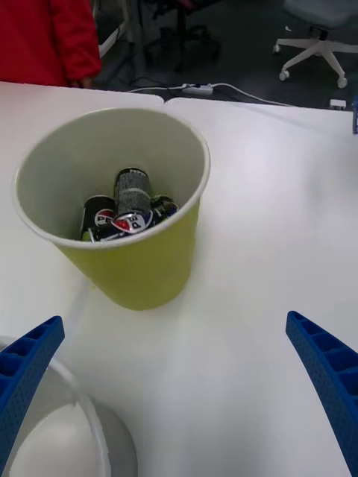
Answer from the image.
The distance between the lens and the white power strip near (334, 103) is 202.7 cm.
